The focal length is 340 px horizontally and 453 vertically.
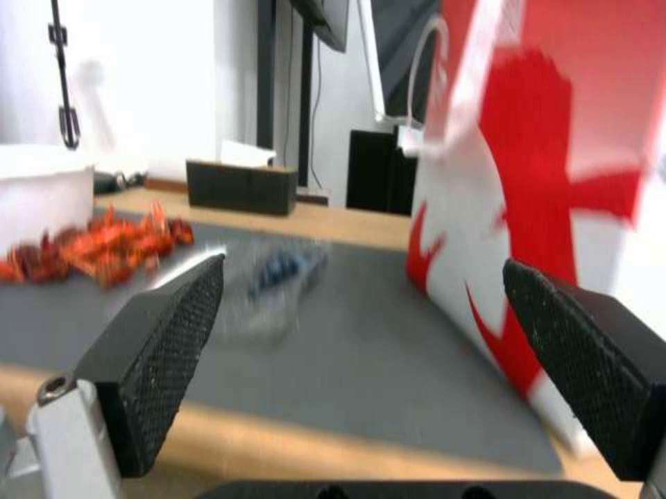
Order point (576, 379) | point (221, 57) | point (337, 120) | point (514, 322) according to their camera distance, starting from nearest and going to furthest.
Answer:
point (576, 379), point (514, 322), point (221, 57), point (337, 120)

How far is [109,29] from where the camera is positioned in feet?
2.80

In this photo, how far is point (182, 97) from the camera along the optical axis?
2.822 feet

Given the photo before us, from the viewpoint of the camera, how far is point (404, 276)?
1.660ft

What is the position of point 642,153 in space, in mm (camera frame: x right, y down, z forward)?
(191, -46, 202)

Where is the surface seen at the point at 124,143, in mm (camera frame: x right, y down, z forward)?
(-574, -226, 914)

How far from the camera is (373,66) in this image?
40.91 inches

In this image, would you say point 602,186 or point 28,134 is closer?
point 602,186

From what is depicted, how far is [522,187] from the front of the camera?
10.41 inches

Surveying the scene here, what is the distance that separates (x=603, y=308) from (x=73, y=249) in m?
0.50

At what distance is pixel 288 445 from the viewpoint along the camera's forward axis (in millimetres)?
234

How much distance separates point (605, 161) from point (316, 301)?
0.30 m

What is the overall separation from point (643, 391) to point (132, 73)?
3.493 feet

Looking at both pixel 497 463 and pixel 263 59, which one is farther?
pixel 263 59

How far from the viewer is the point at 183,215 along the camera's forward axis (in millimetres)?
693

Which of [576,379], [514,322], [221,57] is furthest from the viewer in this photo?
[221,57]

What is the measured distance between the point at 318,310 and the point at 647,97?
31.2 centimetres

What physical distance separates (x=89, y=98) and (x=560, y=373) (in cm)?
113.9

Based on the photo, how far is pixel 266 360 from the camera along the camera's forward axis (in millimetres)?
310

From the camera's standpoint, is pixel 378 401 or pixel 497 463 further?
pixel 378 401

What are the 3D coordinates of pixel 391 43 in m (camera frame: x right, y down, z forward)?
(0.183, -0.490, 1.034)

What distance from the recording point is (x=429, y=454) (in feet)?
0.77

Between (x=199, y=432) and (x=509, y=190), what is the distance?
0.28 m
